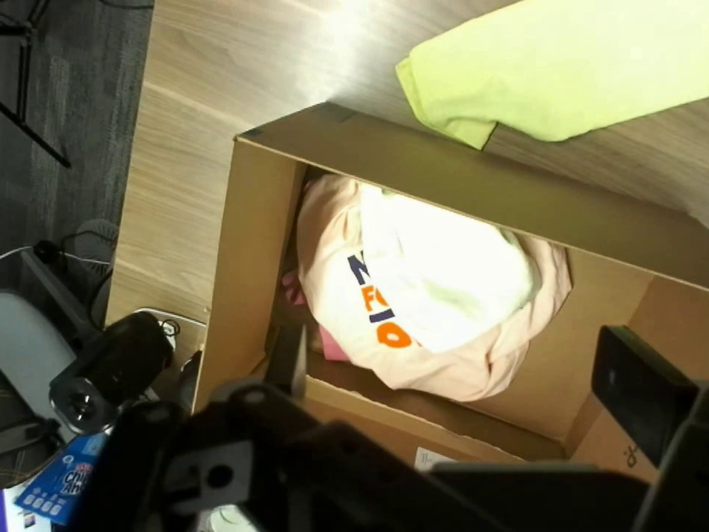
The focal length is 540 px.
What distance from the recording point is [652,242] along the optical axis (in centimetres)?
48.4

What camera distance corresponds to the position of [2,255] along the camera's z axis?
191.5 cm

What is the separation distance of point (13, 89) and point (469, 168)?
5.265 feet

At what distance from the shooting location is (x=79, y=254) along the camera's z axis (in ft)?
6.045

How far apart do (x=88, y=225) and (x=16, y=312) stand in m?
0.584

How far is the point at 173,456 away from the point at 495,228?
0.570 metres

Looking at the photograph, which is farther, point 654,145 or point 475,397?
point 475,397

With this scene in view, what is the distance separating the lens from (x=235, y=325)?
61.0 cm

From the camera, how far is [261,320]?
0.703m

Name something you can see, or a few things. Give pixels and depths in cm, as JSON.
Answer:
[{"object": "shirt", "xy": [340, 303], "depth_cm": 72.6}]

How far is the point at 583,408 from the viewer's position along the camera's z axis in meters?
0.739

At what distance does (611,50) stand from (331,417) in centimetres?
53.0

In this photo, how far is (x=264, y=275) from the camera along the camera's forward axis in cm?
65.5

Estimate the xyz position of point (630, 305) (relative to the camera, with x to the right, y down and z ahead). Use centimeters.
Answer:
(34.5, 5.0, 68.2)

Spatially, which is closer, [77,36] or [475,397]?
[475,397]

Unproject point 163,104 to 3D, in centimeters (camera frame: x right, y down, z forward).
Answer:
(-26.1, -22.1, 73.9)

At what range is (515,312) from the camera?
2.167 ft

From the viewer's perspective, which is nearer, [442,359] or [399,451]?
[399,451]
